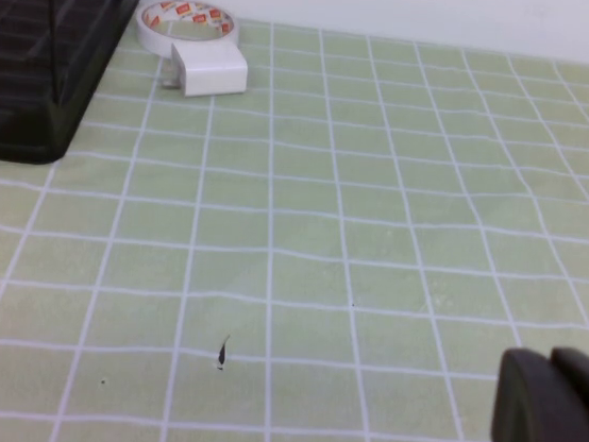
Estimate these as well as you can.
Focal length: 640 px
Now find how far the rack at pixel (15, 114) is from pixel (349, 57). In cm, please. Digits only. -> 31.8
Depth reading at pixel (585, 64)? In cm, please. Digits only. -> 67.9
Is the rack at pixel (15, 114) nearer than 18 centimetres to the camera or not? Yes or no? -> No.
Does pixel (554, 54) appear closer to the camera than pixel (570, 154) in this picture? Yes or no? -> No.
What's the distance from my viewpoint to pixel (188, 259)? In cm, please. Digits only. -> 38.4
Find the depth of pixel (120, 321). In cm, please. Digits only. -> 34.3
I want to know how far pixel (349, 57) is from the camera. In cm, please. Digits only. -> 61.3
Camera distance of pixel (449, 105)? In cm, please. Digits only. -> 57.2
